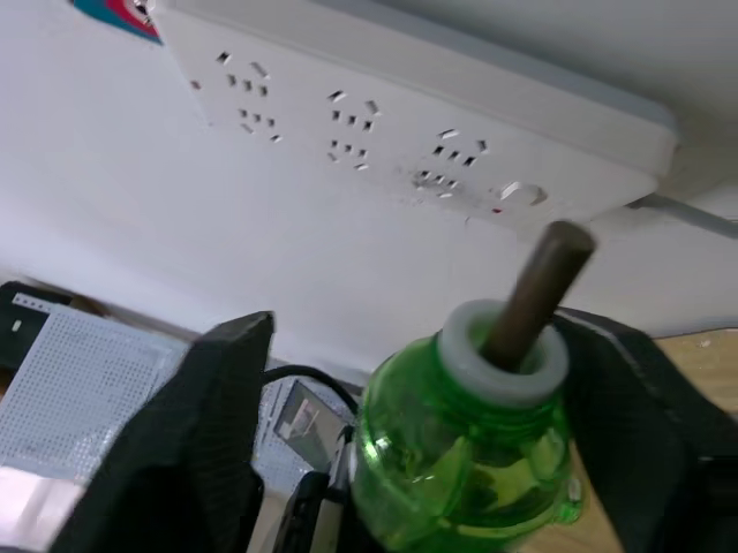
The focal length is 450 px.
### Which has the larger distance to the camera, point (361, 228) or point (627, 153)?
point (361, 228)

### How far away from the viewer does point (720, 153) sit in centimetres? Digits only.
18.7

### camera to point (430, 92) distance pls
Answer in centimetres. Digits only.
16.4

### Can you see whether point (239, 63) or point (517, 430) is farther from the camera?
point (239, 63)

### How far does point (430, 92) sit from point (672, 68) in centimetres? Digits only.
8.8

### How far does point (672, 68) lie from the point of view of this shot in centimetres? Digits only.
16.0

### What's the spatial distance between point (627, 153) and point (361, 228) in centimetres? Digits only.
22.6

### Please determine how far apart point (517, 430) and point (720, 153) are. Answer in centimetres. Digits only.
18.4

